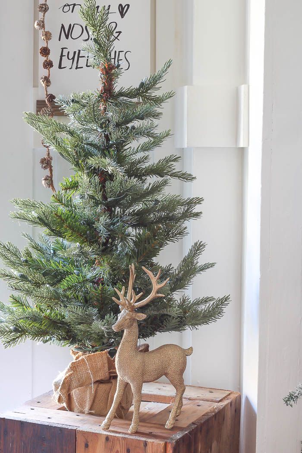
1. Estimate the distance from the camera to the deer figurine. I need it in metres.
1.33 m
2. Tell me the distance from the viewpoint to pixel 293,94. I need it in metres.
1.47 m
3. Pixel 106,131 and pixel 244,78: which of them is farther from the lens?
Pixel 244,78
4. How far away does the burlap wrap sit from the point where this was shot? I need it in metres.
1.39 m
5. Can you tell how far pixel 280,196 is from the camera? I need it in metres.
1.48 m
